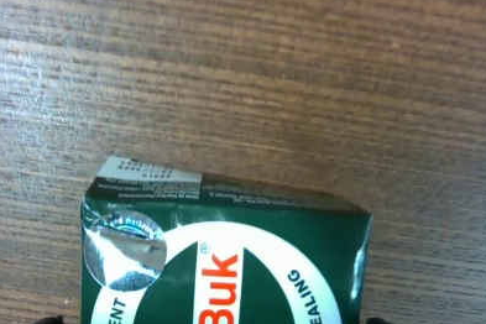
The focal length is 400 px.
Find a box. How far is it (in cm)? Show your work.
Pixel: (221, 270)
Endpoints: (82, 287), (361, 289)
Apparent span = sqrt((361 - 82)**2 + (289 - 287)**2) = 279 px
Real span ~ 6.1 cm
Depth = focal length * real span / apparent span = 400 * 6.1 / 279 = 8.7 cm
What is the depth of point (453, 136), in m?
0.109
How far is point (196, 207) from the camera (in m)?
0.087
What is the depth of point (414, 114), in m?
0.108
